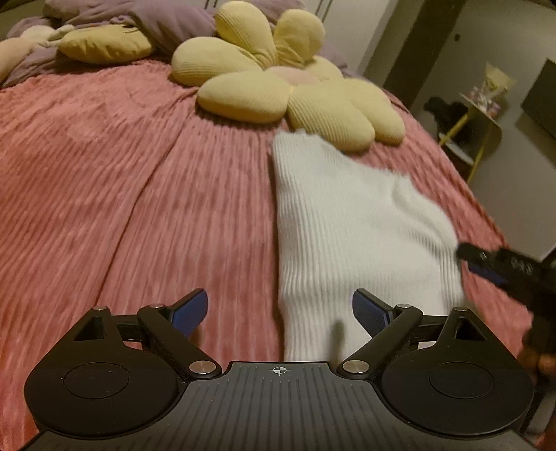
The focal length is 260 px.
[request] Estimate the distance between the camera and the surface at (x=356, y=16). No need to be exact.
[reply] Around 140 cm.
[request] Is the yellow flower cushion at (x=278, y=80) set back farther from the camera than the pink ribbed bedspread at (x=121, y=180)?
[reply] Yes.
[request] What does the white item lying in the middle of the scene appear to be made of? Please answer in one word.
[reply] Fabric
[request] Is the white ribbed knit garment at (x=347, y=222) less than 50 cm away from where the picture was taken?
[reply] Yes.
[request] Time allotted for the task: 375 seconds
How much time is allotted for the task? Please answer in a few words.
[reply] 375 seconds
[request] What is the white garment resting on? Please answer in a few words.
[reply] On the pink bedspread.
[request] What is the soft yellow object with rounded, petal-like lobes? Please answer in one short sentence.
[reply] It is a flower-shaped cushion.
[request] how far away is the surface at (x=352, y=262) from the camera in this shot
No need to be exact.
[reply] Around 20 cm.
